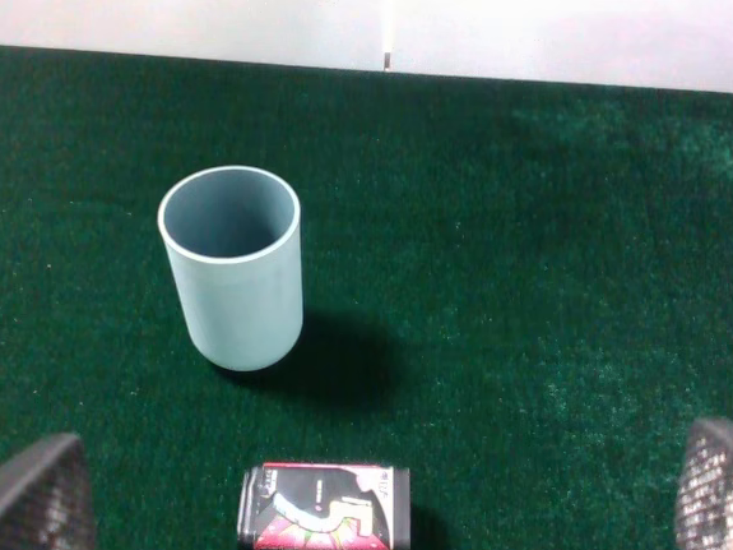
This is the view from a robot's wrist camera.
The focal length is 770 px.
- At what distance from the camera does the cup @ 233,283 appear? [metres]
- 0.38 m
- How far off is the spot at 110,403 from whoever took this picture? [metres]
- 0.43 m
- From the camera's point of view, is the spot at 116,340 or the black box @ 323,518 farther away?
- the spot at 116,340
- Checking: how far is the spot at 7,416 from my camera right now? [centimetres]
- 43 cm
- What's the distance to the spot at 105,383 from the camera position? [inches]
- 17 in
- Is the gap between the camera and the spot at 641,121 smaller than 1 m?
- yes
